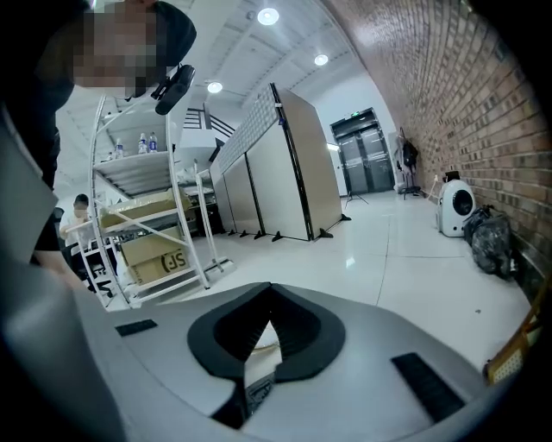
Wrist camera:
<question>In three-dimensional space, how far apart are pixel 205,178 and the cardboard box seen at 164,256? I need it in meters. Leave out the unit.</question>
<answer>3.99</answer>
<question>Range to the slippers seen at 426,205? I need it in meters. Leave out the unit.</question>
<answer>not in the image</answer>
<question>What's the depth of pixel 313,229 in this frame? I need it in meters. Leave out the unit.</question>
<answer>1.27</answer>
